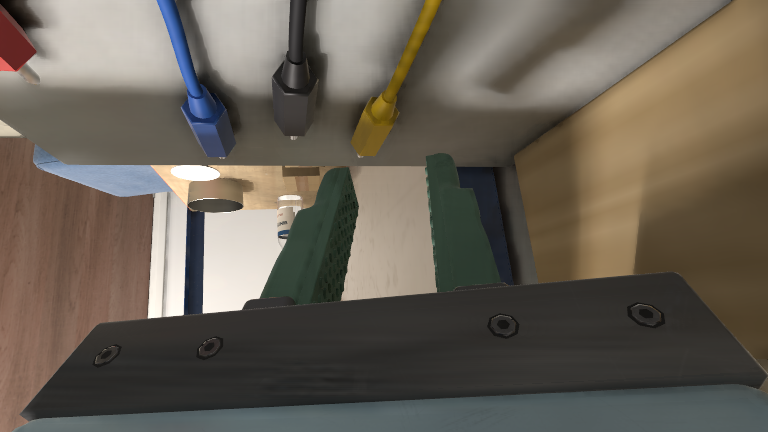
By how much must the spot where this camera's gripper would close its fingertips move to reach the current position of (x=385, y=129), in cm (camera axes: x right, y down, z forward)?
(-0.2, -2.1, -0.5)

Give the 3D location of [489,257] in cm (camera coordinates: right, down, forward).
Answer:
(2.6, 1.0, 9.0)

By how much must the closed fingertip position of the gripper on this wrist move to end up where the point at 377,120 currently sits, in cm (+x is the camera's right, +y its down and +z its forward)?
(-0.5, -2.3, -0.8)

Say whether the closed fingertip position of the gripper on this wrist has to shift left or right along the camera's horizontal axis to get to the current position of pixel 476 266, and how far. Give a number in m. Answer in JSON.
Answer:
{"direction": "right", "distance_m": 0.019}

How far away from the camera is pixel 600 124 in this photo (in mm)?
161

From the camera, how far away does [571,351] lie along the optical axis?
52 millimetres

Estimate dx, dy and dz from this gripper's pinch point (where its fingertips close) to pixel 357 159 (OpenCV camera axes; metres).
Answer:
(-0.018, -0.018, 0.055)

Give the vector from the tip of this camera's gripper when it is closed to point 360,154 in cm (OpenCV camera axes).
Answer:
(-1.4, -1.4, 1.7)

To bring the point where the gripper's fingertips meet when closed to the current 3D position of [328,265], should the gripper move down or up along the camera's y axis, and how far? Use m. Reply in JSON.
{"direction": "down", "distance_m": 0.028}

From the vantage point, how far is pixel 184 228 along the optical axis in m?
1.684

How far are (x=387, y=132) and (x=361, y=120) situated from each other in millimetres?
12

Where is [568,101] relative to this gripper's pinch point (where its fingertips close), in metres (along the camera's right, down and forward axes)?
(0.081, -0.038, 0.014)

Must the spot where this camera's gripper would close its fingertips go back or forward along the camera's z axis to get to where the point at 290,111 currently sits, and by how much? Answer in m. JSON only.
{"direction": "back", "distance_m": 0.025}

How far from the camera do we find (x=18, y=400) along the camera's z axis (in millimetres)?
1387

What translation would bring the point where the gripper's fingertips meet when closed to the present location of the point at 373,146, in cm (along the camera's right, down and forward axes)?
(-0.7, -1.7, 1.0)

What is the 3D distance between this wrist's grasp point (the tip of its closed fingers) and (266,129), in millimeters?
62

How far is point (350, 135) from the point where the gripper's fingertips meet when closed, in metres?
0.040

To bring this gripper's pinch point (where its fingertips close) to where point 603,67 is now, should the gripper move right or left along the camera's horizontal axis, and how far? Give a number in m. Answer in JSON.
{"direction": "right", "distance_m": 0.083}

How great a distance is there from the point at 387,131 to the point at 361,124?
12 millimetres

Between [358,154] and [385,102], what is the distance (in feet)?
0.129
